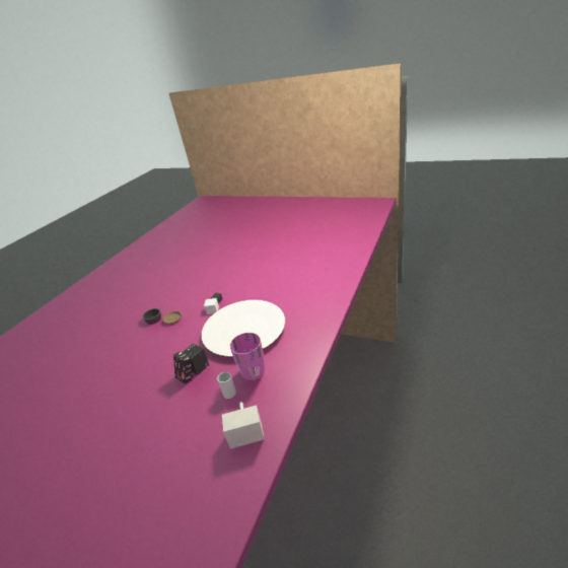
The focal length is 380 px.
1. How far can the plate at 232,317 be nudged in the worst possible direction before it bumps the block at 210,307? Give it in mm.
approx. 20mm
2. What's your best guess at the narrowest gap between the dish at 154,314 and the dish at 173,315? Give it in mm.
approx. 14mm
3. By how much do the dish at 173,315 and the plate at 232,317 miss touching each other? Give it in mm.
approx. 111mm
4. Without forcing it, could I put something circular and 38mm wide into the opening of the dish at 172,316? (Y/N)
Y
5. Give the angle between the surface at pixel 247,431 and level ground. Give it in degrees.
approx. 90°
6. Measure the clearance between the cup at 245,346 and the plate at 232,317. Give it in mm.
approx. 15mm
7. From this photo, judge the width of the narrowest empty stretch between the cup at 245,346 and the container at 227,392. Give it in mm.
approx. 32mm
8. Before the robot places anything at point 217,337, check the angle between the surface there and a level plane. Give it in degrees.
approx. 16°
